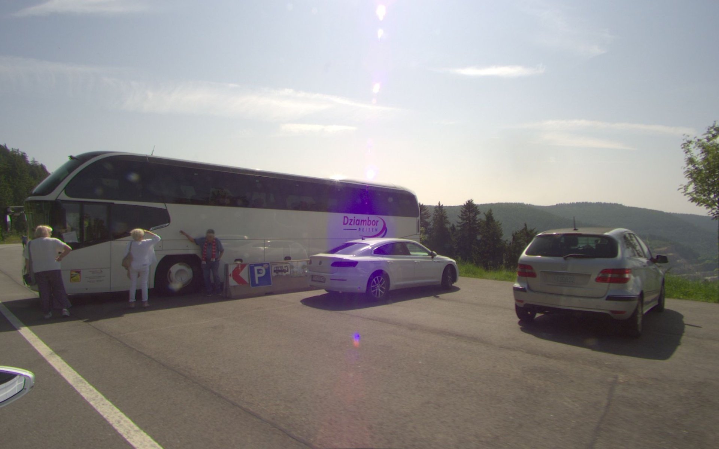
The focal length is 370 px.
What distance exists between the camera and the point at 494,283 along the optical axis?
39.4 feet

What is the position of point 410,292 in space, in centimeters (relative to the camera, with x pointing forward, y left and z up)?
(991, -136, -158)

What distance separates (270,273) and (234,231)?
5.36 feet

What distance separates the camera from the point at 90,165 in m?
8.07

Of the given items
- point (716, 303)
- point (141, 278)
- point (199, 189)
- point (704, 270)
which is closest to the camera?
point (141, 278)

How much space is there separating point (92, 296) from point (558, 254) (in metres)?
10.4

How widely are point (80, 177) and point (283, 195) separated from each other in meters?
5.01

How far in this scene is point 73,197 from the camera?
776 cm

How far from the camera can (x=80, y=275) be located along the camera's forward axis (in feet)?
25.7

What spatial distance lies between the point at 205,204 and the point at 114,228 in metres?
2.10

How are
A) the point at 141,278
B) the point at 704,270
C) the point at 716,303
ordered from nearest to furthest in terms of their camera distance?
the point at 141,278 → the point at 716,303 → the point at 704,270

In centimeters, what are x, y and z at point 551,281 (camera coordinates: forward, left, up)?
(577, -300, -76)

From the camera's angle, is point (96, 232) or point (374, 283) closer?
point (374, 283)

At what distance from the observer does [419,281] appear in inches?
374

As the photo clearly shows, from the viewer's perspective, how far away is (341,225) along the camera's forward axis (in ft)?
42.2

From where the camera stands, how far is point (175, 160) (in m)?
9.29

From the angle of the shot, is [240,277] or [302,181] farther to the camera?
[302,181]

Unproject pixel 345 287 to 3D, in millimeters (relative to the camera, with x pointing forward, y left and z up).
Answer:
(8029, 327, -1170)

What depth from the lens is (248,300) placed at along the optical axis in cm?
880

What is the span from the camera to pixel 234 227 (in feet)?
33.3

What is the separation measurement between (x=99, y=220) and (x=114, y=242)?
178 centimetres

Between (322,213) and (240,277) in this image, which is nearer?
(240,277)

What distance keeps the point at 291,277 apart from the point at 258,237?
5.25ft
